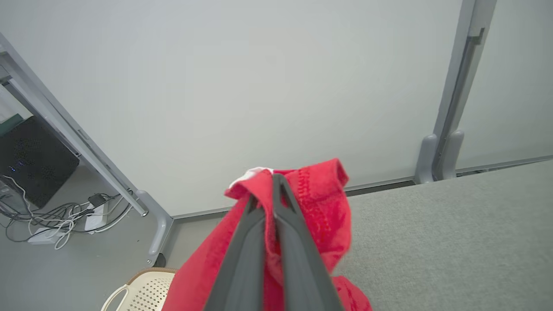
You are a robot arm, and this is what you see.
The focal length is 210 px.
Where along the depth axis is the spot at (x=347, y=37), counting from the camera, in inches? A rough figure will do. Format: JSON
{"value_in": 17}
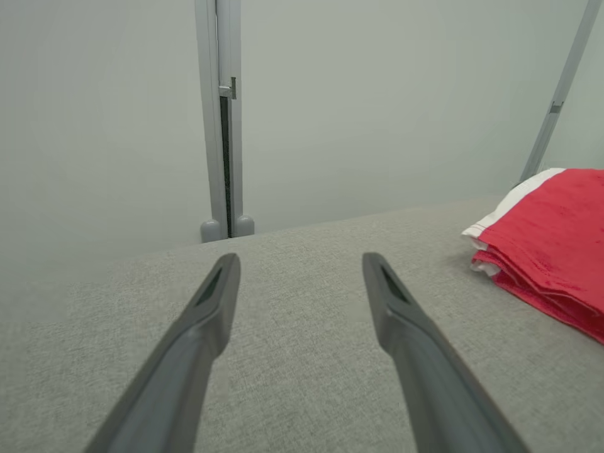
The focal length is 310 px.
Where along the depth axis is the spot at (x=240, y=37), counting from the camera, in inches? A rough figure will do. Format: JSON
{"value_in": 20}
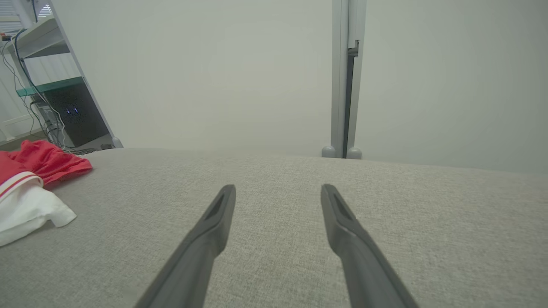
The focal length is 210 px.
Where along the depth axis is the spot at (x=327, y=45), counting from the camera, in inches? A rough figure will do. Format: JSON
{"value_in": 19}
